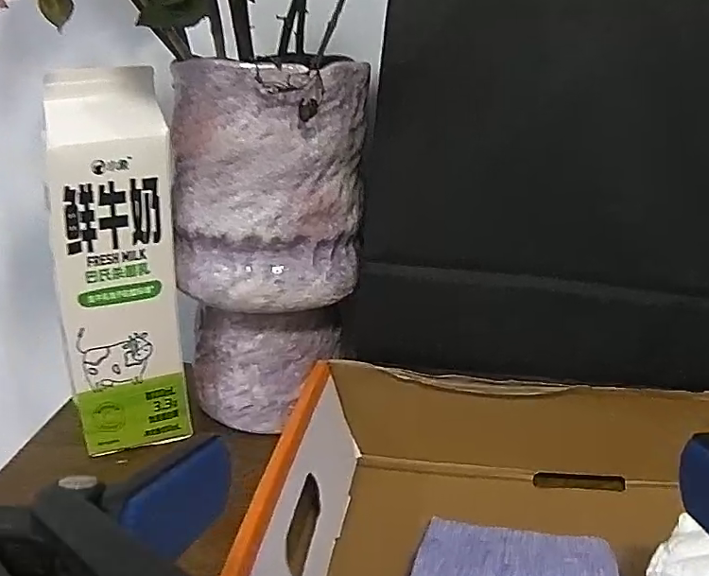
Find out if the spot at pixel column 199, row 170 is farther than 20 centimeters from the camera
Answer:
Yes
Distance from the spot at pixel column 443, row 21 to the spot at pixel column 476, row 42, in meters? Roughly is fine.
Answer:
~0.02 meters
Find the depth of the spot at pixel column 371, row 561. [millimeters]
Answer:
~352 millimeters
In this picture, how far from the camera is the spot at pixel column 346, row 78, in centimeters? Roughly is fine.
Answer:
~40 centimeters
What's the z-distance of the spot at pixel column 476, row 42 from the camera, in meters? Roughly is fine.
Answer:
~0.37 meters
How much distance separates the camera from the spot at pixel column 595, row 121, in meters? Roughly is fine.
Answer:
~0.37 meters
